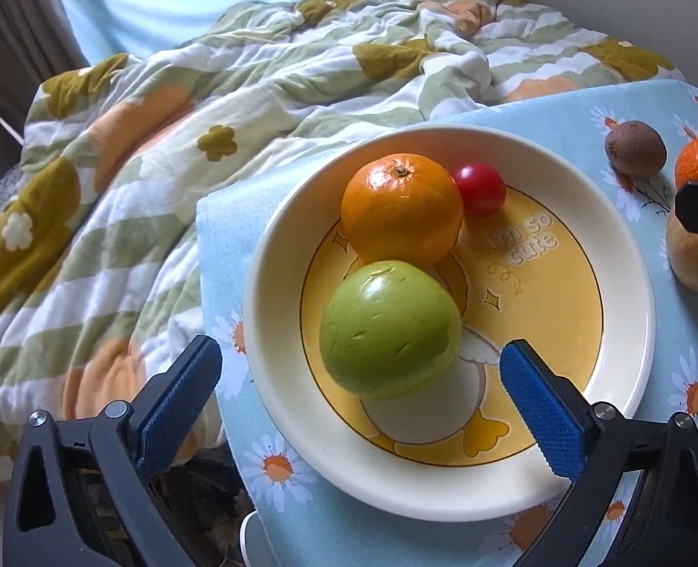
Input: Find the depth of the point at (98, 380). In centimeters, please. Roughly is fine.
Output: 37 cm
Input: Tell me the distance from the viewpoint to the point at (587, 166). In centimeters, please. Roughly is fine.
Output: 19 cm
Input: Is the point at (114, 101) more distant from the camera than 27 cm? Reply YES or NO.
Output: YES
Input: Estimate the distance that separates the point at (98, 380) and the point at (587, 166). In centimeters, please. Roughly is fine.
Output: 62 cm
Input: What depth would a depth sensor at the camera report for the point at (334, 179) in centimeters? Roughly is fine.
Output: 17 cm
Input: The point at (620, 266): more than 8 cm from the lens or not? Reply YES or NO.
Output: YES
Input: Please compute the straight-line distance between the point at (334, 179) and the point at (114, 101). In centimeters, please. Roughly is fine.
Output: 67 cm
